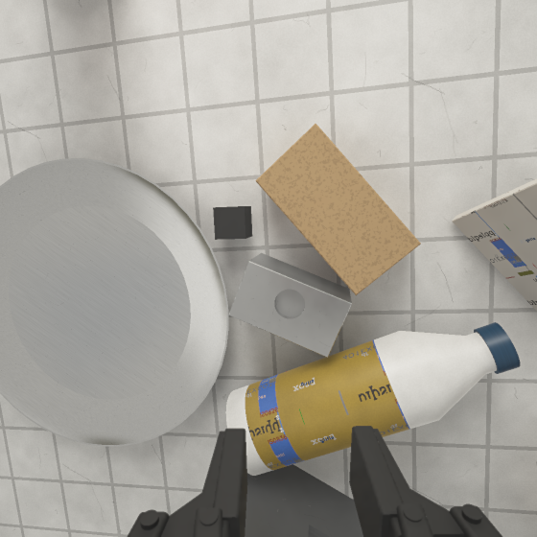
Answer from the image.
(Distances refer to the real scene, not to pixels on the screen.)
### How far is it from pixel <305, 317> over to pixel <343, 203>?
77 millimeters

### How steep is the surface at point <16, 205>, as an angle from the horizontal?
21 deg

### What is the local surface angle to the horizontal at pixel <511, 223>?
63 deg

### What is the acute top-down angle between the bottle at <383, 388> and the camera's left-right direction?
25 deg

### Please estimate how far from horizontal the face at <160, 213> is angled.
20 deg

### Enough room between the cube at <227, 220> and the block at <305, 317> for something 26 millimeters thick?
no

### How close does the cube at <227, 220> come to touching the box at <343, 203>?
19 millimeters

